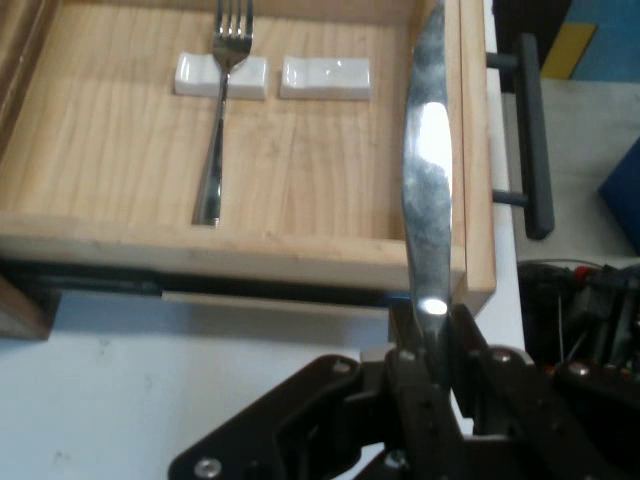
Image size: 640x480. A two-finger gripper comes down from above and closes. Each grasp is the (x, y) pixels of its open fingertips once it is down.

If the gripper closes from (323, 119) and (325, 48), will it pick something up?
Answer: Yes

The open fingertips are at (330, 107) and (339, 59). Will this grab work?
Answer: Yes

